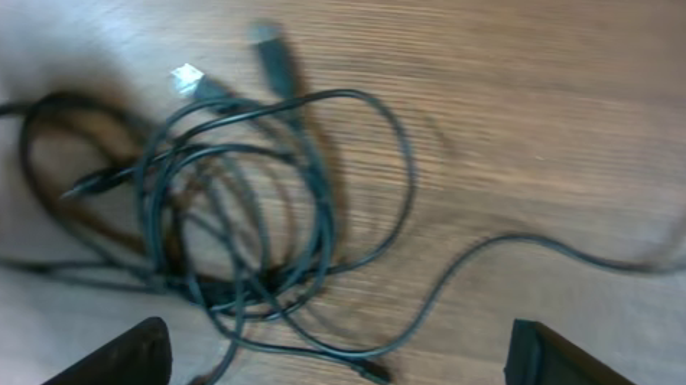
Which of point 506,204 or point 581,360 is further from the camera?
point 506,204

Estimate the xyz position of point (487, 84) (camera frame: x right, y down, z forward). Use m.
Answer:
(0.069, -0.052, 0.222)

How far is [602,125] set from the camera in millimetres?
217

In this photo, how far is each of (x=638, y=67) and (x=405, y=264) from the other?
0.14m

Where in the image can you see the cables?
[243, 223]

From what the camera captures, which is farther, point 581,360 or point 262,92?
point 262,92

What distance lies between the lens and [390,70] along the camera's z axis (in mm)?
227

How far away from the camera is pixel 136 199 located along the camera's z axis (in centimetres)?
24.8

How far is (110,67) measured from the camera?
0.24 m

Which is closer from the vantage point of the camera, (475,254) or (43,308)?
(475,254)

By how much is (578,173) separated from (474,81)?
66 millimetres

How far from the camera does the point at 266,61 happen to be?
23.5 cm

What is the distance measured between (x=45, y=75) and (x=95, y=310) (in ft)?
0.43

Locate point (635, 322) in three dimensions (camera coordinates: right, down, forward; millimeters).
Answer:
(139, 61, 222)

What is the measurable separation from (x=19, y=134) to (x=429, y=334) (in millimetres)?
244

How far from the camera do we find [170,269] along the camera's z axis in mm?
249

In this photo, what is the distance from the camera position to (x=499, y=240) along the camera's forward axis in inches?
8.93

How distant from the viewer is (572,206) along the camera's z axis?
8.71 inches
